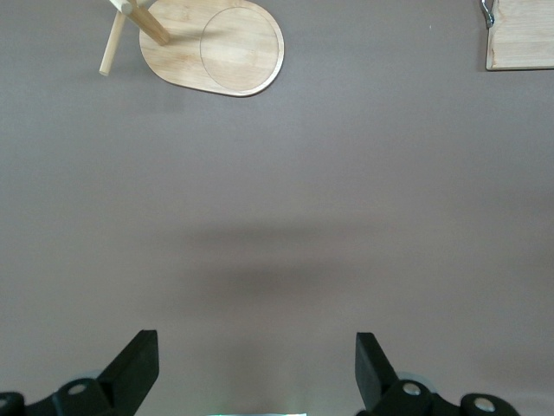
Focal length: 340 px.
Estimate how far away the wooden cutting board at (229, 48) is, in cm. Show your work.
Physical size ≈ 21.7 cm
Edges: (141, 48), (283, 48)
Size in the image = 283 - 141 = 142 px
Depth = focal length * physical size / size in the image = 340 * 21.7 / 142 = 52.0 cm
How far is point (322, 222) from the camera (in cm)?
56.9
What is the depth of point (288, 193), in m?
0.559
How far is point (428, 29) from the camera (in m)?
0.512
